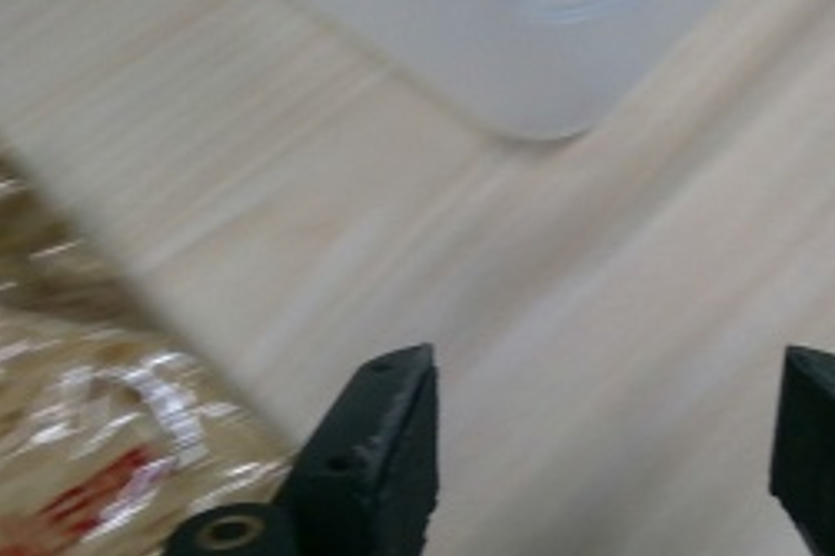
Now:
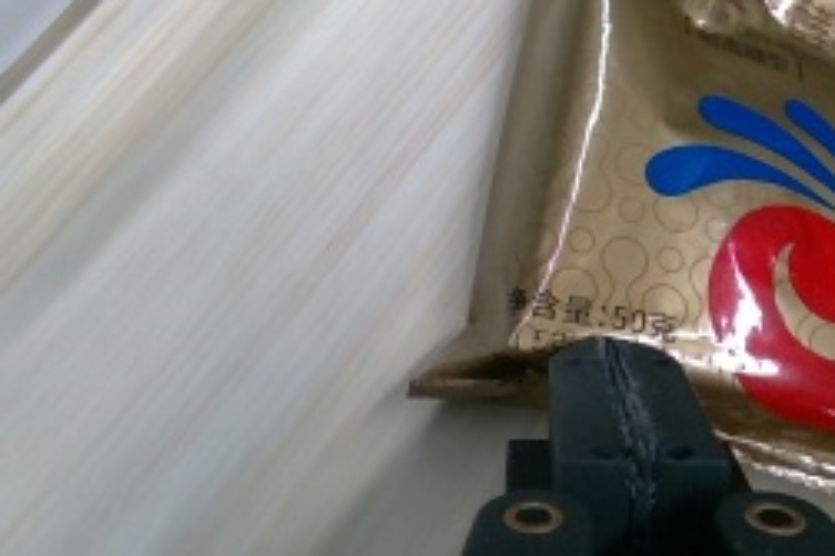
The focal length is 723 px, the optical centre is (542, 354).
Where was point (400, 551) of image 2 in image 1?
out of view
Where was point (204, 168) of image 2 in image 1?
[745, 143]
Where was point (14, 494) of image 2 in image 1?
[636, 325]
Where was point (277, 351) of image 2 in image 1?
[796, 263]
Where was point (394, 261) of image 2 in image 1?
out of view
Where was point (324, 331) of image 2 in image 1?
[827, 255]
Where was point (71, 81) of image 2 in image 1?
[661, 84]
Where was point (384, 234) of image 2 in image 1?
out of view
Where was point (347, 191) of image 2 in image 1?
out of view
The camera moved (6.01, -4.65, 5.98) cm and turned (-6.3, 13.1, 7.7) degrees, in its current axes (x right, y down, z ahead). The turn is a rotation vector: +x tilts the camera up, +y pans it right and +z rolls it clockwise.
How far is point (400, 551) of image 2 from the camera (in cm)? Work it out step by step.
Match in image 1: out of view, so can't triangulate
Depth ≈ 11.5 cm
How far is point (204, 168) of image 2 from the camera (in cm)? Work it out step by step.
Match in image 1: (745, 143)
Lens distortion: small
With the camera's turn undone = (745, 143) rotated by (6.3, -13.1, -7.7) degrees = (544, 47)
Disparity in x = 544 − 204 = 340 px
Pixels from centre = 544 − 542 = 2 px
Depth = (focal length × move right − pixels from centre × move ahead) / disparity = (723 × 6.01 − 2 × 5.98) / 340 = (4345.23 − 11.96) / 340 = 4333.27 / 340 = 12.7 cm
